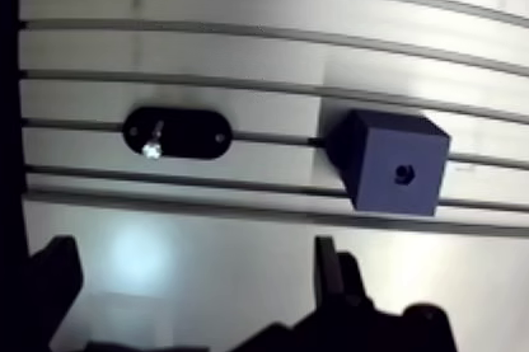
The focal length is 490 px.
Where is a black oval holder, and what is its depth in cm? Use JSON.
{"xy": [195, 131], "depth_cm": 44.4}
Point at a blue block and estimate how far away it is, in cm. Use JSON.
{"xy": [385, 146], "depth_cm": 39.4}
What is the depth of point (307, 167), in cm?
47.2
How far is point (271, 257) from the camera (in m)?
0.496
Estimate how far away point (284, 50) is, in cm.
42.9
